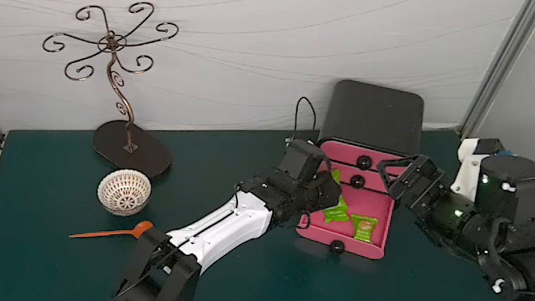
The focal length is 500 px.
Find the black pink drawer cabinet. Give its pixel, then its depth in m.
(369, 126), 1.043 m
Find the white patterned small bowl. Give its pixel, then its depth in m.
(123, 193), 1.104 m
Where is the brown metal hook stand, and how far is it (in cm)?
(130, 145), 119.1 cm
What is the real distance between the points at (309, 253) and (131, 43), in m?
0.552
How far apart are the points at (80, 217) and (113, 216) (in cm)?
8.0
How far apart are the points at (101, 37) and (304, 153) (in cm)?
46.0
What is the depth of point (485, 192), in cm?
54.6
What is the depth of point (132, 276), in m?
0.649
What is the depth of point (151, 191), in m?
1.063
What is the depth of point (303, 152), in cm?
80.0
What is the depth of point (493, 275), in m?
0.522
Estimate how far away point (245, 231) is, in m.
0.726
